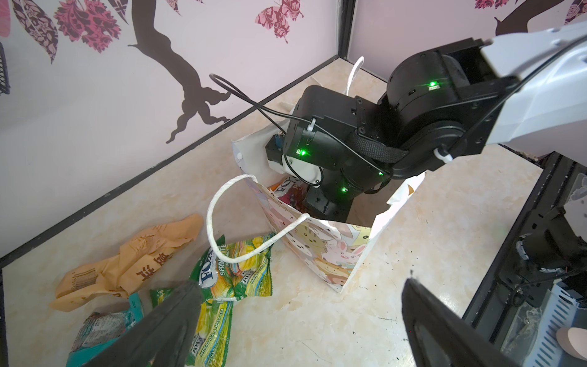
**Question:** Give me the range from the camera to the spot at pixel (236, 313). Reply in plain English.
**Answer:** The z-distance from the camera to the spot at pixel (236, 313) is 41.2 cm.

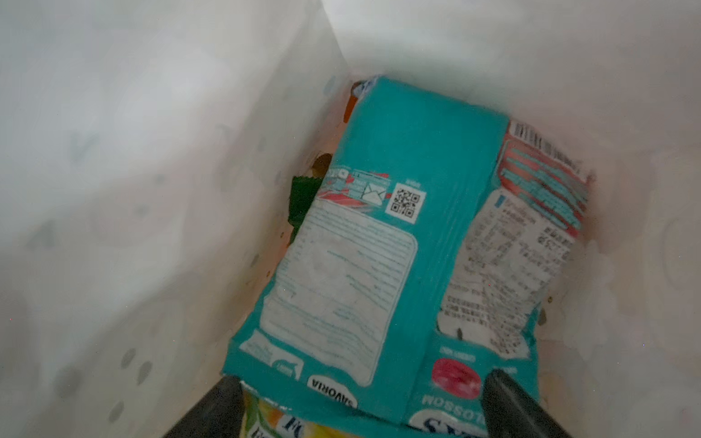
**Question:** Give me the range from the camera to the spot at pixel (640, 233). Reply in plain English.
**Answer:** The z-distance from the camera to the spot at pixel (640, 233) is 9.8 cm.

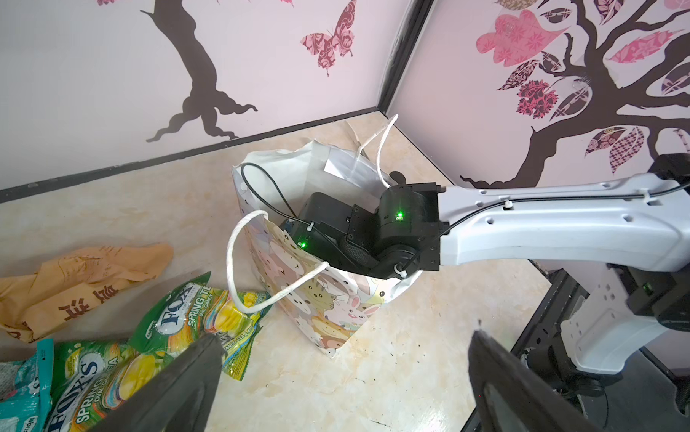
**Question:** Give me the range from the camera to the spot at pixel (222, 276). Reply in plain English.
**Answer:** The z-distance from the camera to the spot at pixel (222, 276) is 46.1 cm.

